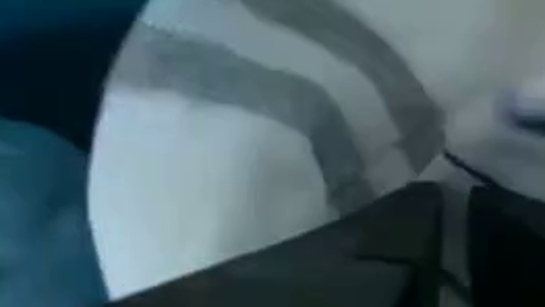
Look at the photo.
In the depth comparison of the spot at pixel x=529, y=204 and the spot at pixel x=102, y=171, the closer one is the spot at pixel x=529, y=204.
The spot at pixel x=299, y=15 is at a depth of 10.1 centimetres.
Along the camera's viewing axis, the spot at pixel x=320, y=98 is 10.4 centimetres out.
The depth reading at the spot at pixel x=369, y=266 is 6.1 centimetres.
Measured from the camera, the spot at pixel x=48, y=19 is 15.9 centimetres away.
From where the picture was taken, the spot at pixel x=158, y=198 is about 10.5 centimetres away.
